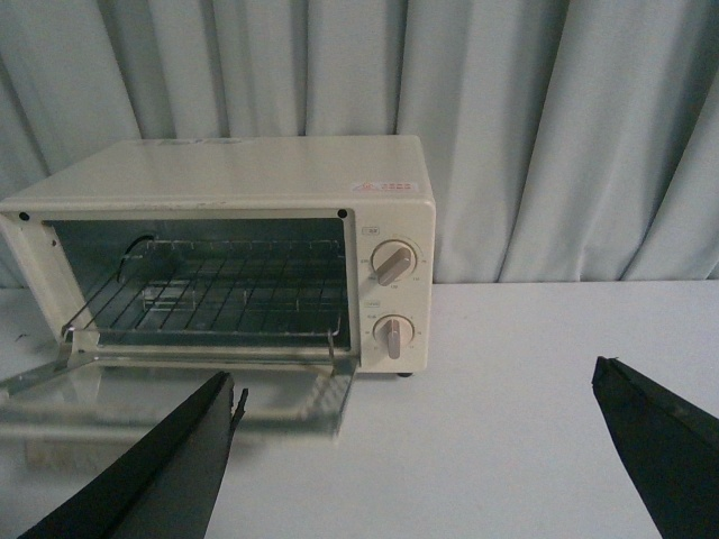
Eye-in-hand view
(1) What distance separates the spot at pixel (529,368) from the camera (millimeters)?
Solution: 452
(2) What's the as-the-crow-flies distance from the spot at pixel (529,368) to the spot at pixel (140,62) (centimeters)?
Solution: 51.6
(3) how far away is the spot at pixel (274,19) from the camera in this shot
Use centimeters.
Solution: 42.9
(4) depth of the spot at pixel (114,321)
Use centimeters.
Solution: 43.2
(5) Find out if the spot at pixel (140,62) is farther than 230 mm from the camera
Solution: Yes
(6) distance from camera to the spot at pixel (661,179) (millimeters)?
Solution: 504
